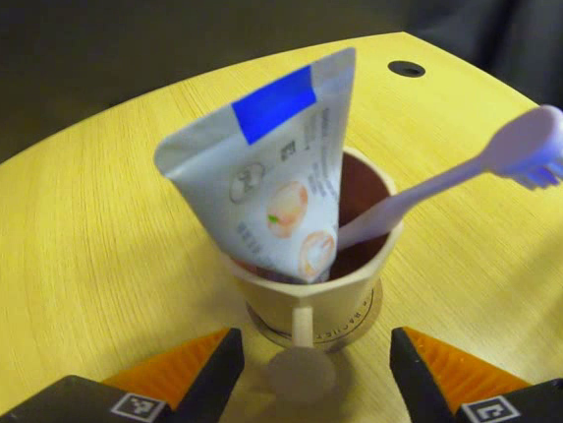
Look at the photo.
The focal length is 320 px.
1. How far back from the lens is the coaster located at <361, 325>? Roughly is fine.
~182 mm.
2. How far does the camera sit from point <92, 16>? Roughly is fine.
~222 mm.
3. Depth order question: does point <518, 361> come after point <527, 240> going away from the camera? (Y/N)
N.
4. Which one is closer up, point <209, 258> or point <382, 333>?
Point <382, 333>.
